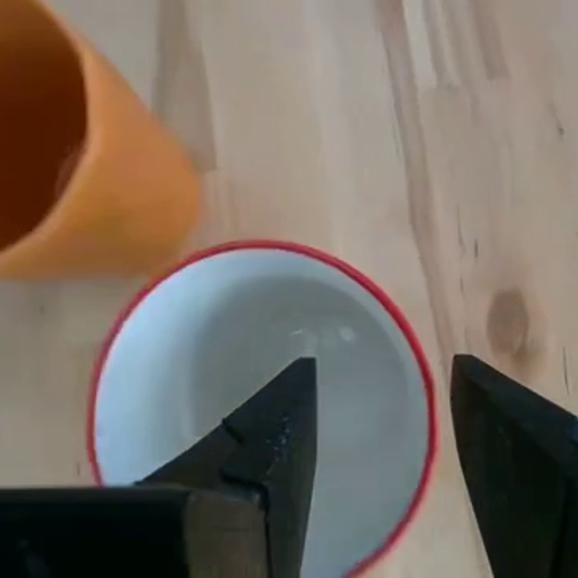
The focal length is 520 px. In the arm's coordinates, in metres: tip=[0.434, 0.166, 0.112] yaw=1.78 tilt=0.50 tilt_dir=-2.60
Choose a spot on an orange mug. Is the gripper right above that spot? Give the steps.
Orange mug: at (4, 169)
Where the gripper would land: (392, 374)
Gap right in the picture ~ -0.148 m
Gap up in the picture ~ 0.073 m
Picture right, in the arm's axes = (cos(yaw), sin(yaw)) = (cos(1.78), sin(1.78)) = (-0.208, 0.978)
Picture up, in the arm's axes = (-sin(yaw), cos(yaw)) = (-0.978, -0.208)
Move = gap right * picture right + gap up * picture up = -0.148 * (-0.208, 0.978) + 0.073 * (-0.978, -0.208) = (-0.041, -0.160) m
Target = tip + move = (0.434, 0.166) + (-0.041, -0.160) = (0.393, 0.006) m
Length of the move = sqrt((-0.041)**2 + (-0.160)**2) = 0.165 m
Lined up (within 0.02 m)? 0.165 >= 0.02, so no
